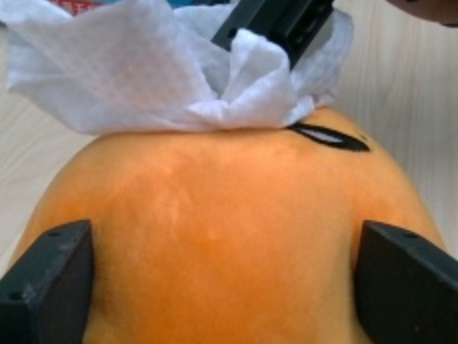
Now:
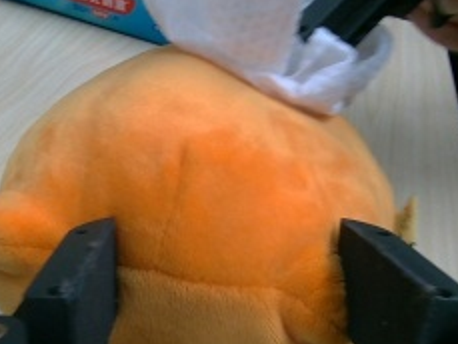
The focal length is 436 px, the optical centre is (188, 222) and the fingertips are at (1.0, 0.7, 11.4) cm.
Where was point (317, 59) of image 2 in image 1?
[244, 65]
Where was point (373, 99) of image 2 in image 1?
[385, 74]
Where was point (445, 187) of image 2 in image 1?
out of view
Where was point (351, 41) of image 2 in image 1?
[295, 33]
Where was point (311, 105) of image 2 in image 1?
[249, 124]
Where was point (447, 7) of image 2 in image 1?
out of view
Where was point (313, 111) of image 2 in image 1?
[259, 127]
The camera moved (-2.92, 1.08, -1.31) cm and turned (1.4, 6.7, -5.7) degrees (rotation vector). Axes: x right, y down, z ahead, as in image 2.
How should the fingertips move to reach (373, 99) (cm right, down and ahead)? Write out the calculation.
Match in image 1: (385, 74)
Lens distortion: small
Without the rotation = (385, 74) rotated by (-1.4, -6.7, 5.7) degrees = (338, 109)
Parallax in x = 338 - 373 = -35 px
Pixels from centre = 338 - 188 = 150 px
Depth = (focal length * move right - pixels from centre * move ahead) / parallax = (436 * (-2.92) - 150 * (-1.31)) / (-35) = (-1273.12 - (-196.5)) / (-35) = -1076.62 / (-35) = 30.8 cm
Right of the camera = (x - centre x) * depth / focal length = (373 - 188) * 30.8 / 436 = 13.1 cm
Down from the camera = (y - centre y) * depth / focal length = (99 - 222) * 30.8 / 436 = -8.7 cm
From the fingertips = (right, down, depth) - fingertips = (13.1, -8.7, 30.8) - (1.0, 0.7, 11.4) = (12.1, -9.4, 19.4) cm
Between the fingers? no
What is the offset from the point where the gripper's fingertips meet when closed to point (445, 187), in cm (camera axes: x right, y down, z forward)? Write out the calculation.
Match in image 1: out of view, so can't triangulate
Depth ≈ 25.9 cm
Right of the camera = (x - centre x) * depth / focal length = (445 - 188) * 25.9 / 436 = 15.3 cm
Down from the camera = (y - centre y) * depth / focal length = (187 - 222) * 25.9 / 436 = -2.1 cm
From the fingertips = (right, down, depth) - fingertips = (15.3, -2.1, 25.9) - (1.0, 0.7, 11.4) = (14.3, -2.8, 14.5) cm
Between the fingers? no
